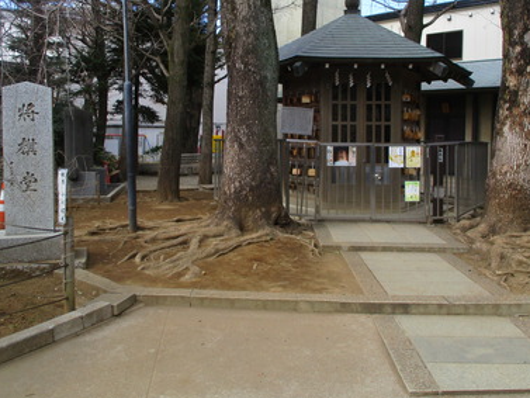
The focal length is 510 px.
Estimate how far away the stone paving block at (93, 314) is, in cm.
497.7
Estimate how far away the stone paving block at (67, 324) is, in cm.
465.4
